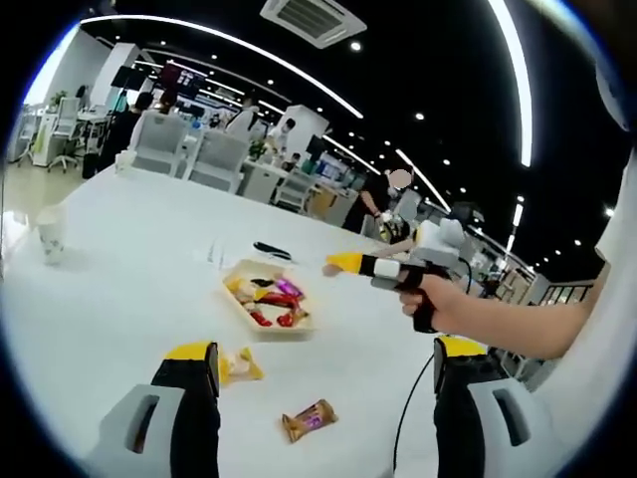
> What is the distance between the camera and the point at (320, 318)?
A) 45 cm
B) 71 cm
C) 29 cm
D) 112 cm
A) 45 cm
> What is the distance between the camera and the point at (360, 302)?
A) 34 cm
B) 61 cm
B) 61 cm
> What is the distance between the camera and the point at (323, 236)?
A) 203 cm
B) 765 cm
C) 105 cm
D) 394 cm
C) 105 cm
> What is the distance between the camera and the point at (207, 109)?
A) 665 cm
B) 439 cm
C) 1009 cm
B) 439 cm
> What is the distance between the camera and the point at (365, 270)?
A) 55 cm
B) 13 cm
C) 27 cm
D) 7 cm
C) 27 cm
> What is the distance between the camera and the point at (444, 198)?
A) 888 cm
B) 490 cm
B) 490 cm
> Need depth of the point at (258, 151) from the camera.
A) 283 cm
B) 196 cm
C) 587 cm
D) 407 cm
A) 283 cm
